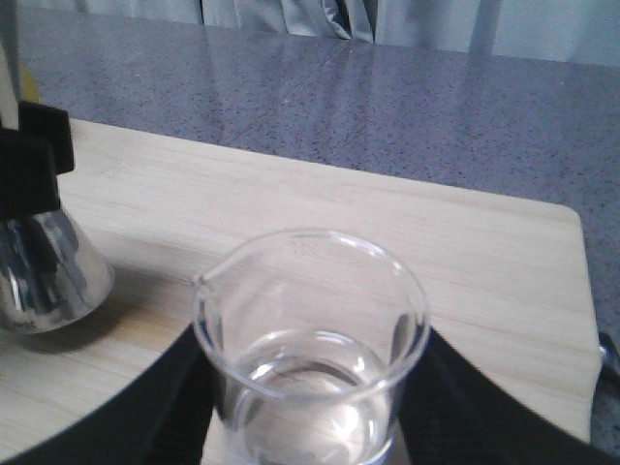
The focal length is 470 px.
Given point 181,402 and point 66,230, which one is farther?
point 66,230

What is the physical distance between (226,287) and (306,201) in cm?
13.5

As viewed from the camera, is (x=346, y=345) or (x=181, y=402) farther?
(x=346, y=345)

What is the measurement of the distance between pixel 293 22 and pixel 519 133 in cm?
34.6

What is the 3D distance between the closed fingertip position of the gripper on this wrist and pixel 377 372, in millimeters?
18

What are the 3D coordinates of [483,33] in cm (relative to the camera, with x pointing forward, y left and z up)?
(53.4, -19.0, 21.1)

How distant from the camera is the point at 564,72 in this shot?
46.8cm

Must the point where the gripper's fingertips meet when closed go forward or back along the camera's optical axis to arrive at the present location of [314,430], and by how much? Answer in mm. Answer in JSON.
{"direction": "back", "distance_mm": 24}

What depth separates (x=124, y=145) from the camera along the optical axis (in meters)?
0.294

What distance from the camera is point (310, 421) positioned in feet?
0.301

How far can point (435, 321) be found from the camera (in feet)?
0.574

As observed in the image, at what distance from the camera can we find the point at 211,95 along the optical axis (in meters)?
0.416

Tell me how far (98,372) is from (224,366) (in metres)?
0.089

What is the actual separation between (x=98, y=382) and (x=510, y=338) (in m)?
0.139

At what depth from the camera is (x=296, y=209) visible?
9.31 inches

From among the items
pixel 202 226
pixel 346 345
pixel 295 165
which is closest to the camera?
pixel 346 345

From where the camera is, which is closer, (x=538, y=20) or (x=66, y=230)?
(x=66, y=230)

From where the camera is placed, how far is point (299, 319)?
4.98 inches

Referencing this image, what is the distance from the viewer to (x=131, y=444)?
6.5 cm

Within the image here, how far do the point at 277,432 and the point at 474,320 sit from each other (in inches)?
4.13

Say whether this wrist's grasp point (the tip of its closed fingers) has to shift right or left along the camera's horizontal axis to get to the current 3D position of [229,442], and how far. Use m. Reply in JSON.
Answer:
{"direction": "left", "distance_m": 0.019}

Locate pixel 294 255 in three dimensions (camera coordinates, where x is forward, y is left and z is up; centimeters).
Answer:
(11.6, 0.5, -0.8)

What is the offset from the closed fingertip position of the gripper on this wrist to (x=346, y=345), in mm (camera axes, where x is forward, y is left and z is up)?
(10, -8, -1)

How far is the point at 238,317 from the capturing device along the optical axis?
0.117 m

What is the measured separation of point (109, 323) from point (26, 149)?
7.1 centimetres

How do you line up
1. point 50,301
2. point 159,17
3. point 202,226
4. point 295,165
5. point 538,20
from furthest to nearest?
1. point 159,17
2. point 538,20
3. point 295,165
4. point 202,226
5. point 50,301

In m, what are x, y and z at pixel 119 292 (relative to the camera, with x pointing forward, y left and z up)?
(0.188, 0.076, -0.027)
